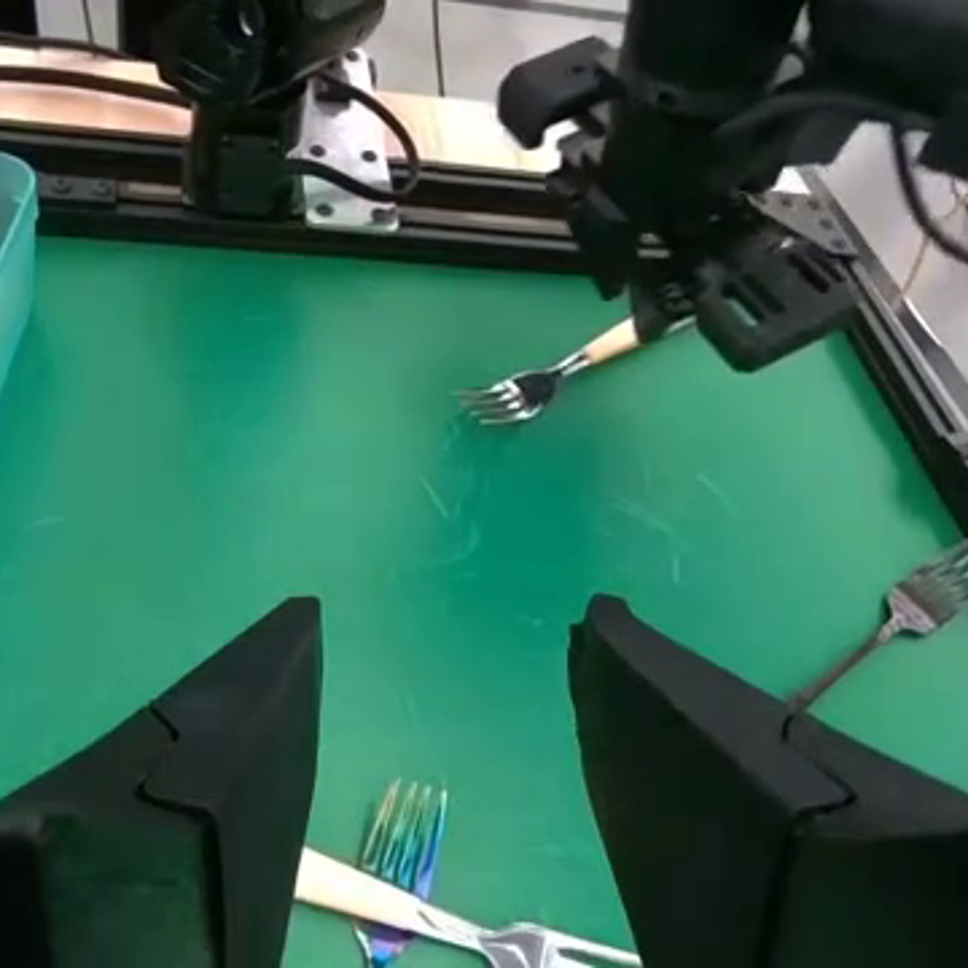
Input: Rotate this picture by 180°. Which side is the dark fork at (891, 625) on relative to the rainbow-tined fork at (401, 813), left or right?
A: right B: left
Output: B
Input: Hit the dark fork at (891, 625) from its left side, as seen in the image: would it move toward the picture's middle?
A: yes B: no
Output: B
